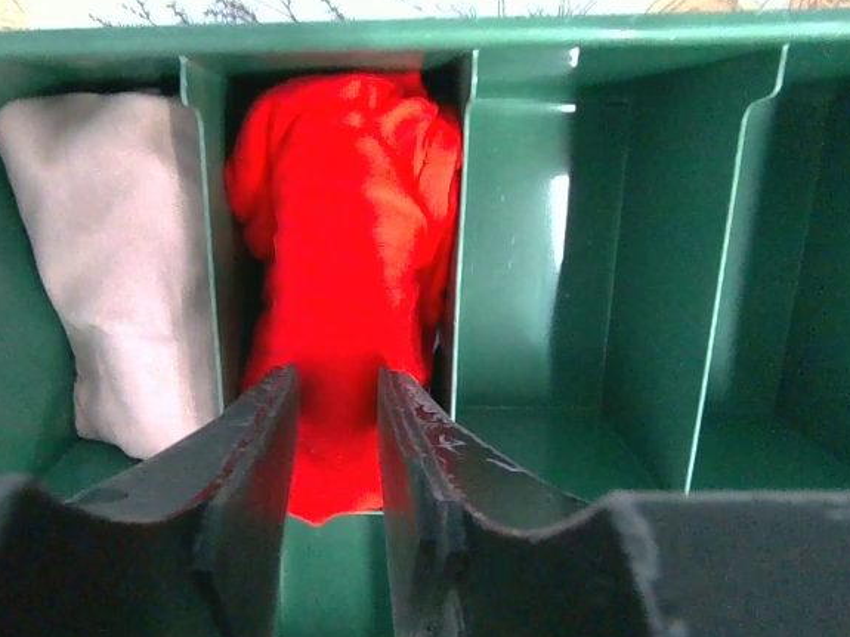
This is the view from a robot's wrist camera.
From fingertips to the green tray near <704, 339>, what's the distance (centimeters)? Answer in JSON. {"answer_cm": 9.4}
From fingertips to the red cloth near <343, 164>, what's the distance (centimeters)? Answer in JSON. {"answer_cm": 5.1}
